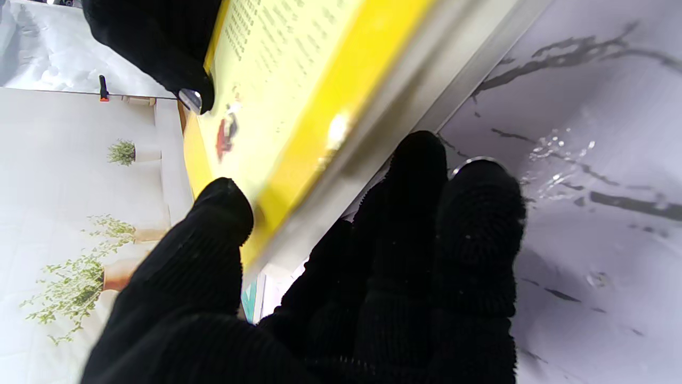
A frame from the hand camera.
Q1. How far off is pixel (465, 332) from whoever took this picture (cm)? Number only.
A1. 6.4

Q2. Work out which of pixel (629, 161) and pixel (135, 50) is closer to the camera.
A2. pixel (629, 161)

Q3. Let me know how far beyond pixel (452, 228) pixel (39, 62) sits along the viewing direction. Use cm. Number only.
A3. 167.9

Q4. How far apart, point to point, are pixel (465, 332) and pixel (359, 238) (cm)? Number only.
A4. 4.6

